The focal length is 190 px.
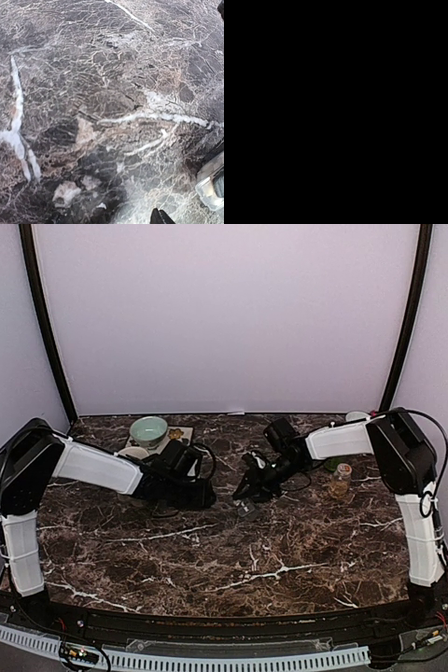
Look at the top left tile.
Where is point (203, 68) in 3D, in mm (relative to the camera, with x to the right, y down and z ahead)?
(83, -40, 161)

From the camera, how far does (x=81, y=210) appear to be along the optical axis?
0.099 metres

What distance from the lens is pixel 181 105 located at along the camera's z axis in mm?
140

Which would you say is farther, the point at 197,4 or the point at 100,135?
the point at 197,4

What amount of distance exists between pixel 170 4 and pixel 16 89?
158mm

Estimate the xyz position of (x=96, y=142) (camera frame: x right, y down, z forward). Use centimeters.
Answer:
(-0.9, 1.7, 11.0)

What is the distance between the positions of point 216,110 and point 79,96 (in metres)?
0.121

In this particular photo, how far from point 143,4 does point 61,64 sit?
0.094m

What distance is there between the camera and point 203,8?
18.7 cm

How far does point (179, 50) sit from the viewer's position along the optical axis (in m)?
0.152

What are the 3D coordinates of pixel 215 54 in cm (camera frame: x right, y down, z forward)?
(10.5, -5.9, 17.4)

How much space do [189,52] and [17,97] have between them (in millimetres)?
141

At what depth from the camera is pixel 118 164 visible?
4.43 inches

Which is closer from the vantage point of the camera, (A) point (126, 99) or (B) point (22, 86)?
(B) point (22, 86)

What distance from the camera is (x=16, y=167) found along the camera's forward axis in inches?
3.57

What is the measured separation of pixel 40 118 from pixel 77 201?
0.050 metres

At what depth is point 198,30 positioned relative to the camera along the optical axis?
172 mm

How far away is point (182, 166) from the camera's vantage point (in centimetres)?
13.1

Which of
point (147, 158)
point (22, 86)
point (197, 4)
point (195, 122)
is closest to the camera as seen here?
point (22, 86)

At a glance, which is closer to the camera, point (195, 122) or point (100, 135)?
point (100, 135)

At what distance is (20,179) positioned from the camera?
0.090m

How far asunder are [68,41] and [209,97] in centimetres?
12.2

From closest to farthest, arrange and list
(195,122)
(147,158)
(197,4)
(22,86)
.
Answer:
(22,86), (147,158), (195,122), (197,4)
